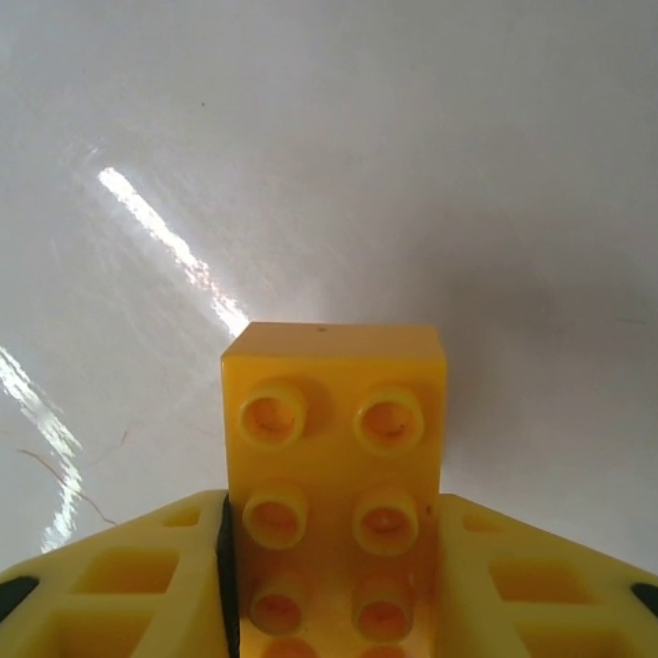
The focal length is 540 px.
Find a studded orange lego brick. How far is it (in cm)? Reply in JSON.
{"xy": [335, 405], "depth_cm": 7.6}
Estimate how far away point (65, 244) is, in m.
0.149
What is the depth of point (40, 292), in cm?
15.5
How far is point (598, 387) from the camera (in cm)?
12.6
